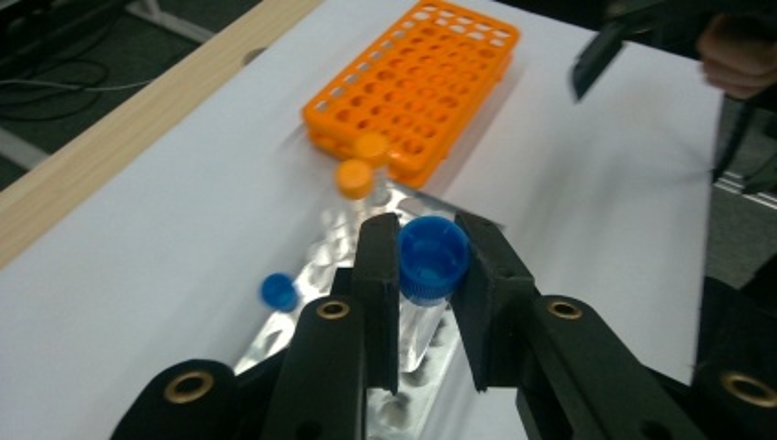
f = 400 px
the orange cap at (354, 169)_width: 2.0 centimeters
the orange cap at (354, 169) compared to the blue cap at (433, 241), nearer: The blue cap
